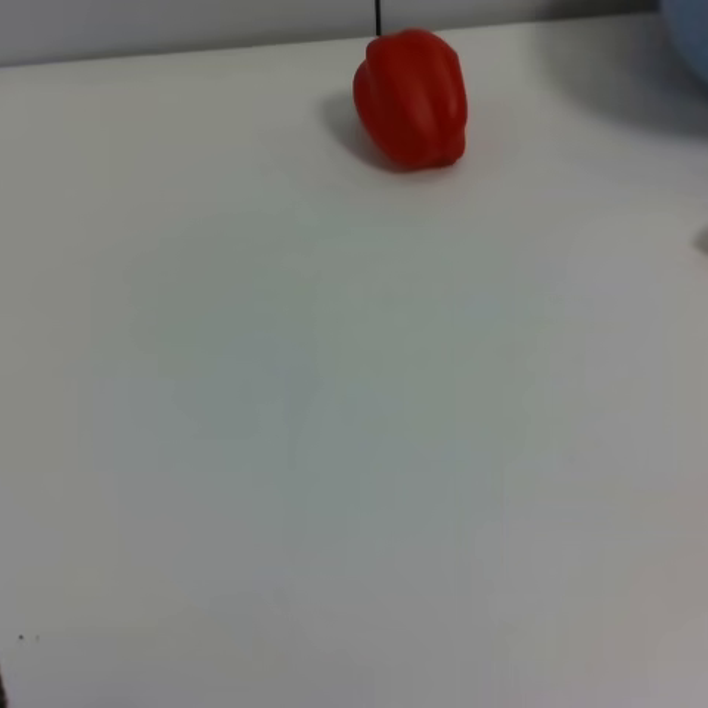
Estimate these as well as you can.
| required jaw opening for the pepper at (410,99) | 6.7 centimeters |
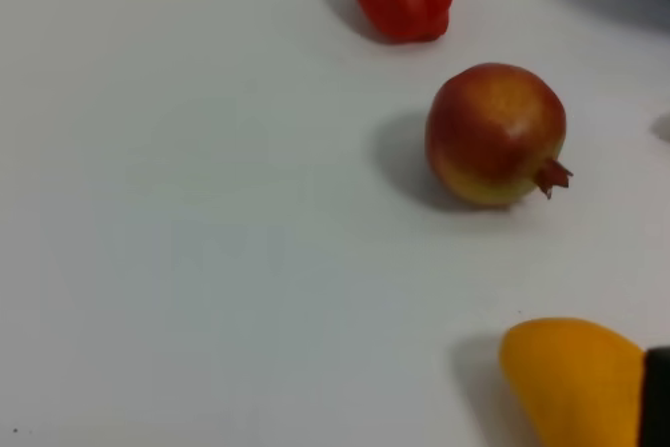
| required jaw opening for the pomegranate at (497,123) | 7.0 centimeters |
